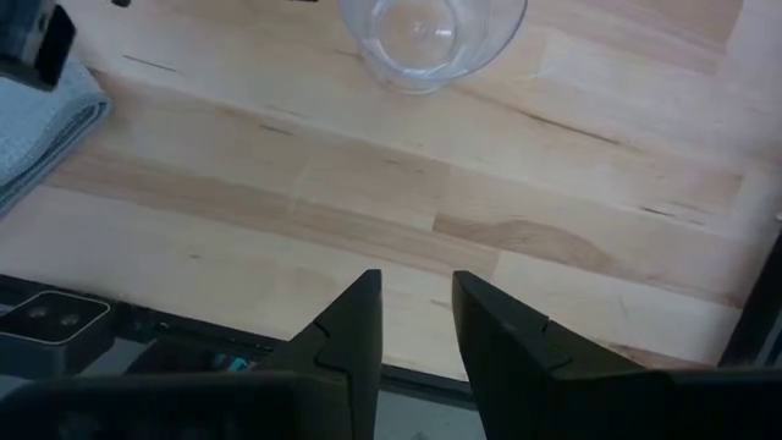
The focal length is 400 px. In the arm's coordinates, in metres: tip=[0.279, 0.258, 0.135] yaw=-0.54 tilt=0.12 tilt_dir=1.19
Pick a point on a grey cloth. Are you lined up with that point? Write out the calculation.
Grey cloth: pixel (47, 120)
Where the gripper would land: (410, 193)
Error right in the image ≈ -0.198 m
Error up in the image ≈ 0.044 m
Image right, in the arm's axes = (cos(yaw), sin(yaw)) = (cos(-0.54), sin(-0.54)) = (0.858, -0.514)
Image up, in the arm's axes = (-sin(yaw), cos(yaw)) = (0.514, 0.858)
Move = error right × image right + error up × image up = -0.198 × (0.858, -0.514) + 0.044 × (0.514, 0.858) = (-0.147, 0.140) m
New position = tip + move = (0.279, 0.258) + (-0.147, 0.140) = (0.132, 0.398) m
Length of the move = √((-0.147)² + 0.140²) = 0.203 m
Lined up (within 0.02 m)? 0.203 ≥ 0.02, so no
